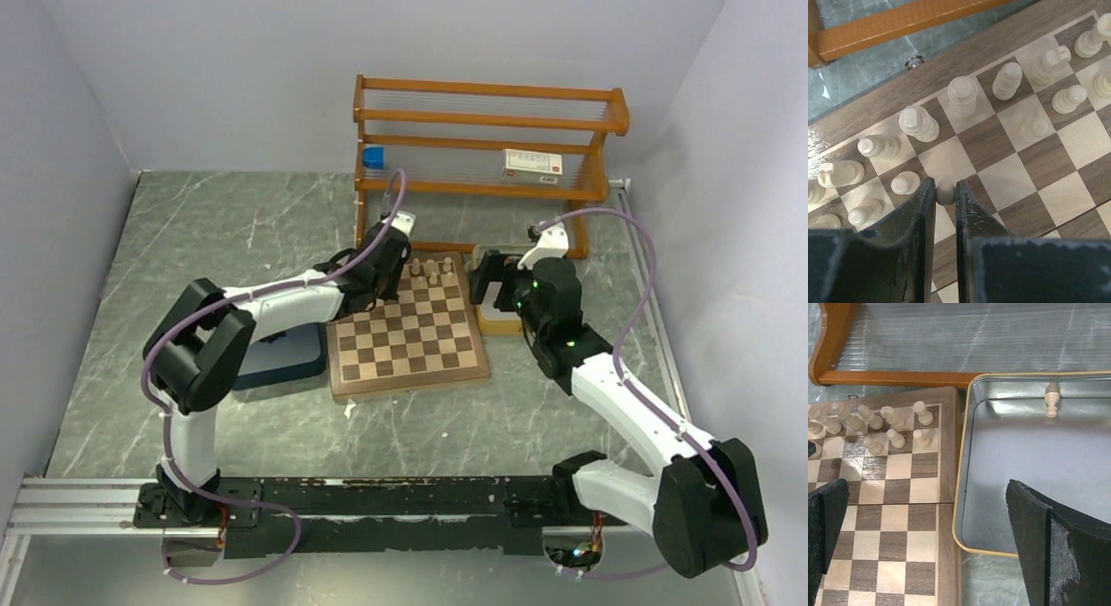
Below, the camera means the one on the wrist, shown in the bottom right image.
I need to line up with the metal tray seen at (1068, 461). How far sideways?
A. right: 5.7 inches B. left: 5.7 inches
A.
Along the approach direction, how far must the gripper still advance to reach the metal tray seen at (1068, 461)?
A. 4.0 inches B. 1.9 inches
A.
